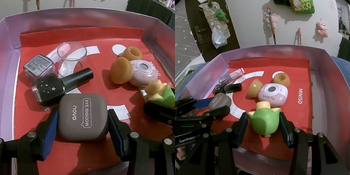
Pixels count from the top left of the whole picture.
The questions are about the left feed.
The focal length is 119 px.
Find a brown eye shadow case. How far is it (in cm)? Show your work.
Location: (82, 116)
Endpoints: (58, 117), (107, 117)
Apparent size = 107 - 58 = 49 px
True size ≈ 4.6 cm
Depth = focal length × true size / apparent size = 119 × 4.6 / 49 = 11.2 cm
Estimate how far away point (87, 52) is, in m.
0.199
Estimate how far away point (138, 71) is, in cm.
15.0
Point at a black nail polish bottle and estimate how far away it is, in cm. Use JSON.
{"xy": [54, 90], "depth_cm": 12.5}
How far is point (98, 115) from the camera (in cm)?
10.7
